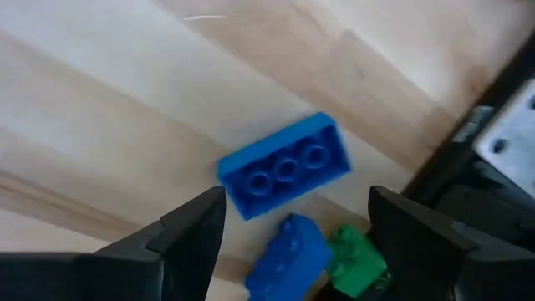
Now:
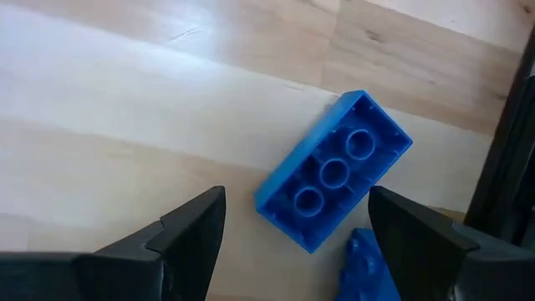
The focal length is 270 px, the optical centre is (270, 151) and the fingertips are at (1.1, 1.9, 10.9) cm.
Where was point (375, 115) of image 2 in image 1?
[335, 141]
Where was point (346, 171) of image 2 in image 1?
[296, 172]
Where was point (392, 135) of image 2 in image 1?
[341, 160]
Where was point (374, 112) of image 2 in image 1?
[335, 138]
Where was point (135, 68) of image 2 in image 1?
[149, 32]
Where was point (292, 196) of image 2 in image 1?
[246, 175]
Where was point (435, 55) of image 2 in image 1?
[397, 101]
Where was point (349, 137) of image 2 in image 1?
[309, 148]
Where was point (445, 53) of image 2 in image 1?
[405, 101]
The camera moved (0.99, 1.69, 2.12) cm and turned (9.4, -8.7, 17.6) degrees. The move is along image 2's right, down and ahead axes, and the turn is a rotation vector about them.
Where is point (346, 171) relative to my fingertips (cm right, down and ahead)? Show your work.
Same point in image 1: (296, 172)
Lens distortion: small
Corrected for the turn = (296, 172) rotated by (-9.4, 8.7, -17.6) degrees = (351, 202)
Disparity in y = 202 - 171 = 31 px
Pixels from centre = 202 - 151 = 51 px
Depth = (focal length * move down - pixels from centre * move ahead) / disparity = (270 * 1.69 - 51 * 2.12) / 31 = (456.3 - 108.12) / 31 = 348.18 / 31 = 11.2 cm
Right of the camera = (x - centre x) * depth / focal length = (346 - 270) * 11.2 / 270 = 3.2 cm
Down from the camera = (y - centre y) * depth / focal length = (171 - 151) * 11.2 / 270 = 0.8 cm
From the fingertips = (right, down, depth) - fingertips = (3.2, 0.8, 11.2) - (1.1, 1.9, 10.9) = (2.1, -1.1, 0.3) cm
Would the fingertips close on that exact spot? maybe
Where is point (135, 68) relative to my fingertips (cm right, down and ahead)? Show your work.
Same point in image 1: (149, 32)
Lens distortion: small
Corrected for the turn = (149, 32) rotated by (-9.4, 8.7, -17.6) degrees = (179, 118)
Disparity in y = 118 - 68 = 50 px
Pixels from centre = 118 - 151 = -33 px
Depth = (focal length * move down - pixels from centre * move ahead) / disparity = (270 * 1.69 - (-33) * 2.12) / 50 = (456.3 - (-69.96)) / 50 = 526.26 / 50 = 10.5 cm
Right of the camera = (x - centre x) * depth / focal length = (135 - 270) * 10.5 / 270 = -5.2 cm
Down from the camera = (y - centre y) * depth / focal length = (68 - 151) * 10.5 / 270 = -3.2 cm
From the fingertips = (right, down, depth) - fingertips = (-5.2, -3.2, 10.5) - (1.1, 1.9, 10.9) = (-6.3, -5.1, -0.4) cm
Would the fingertips close on that exact spot? no
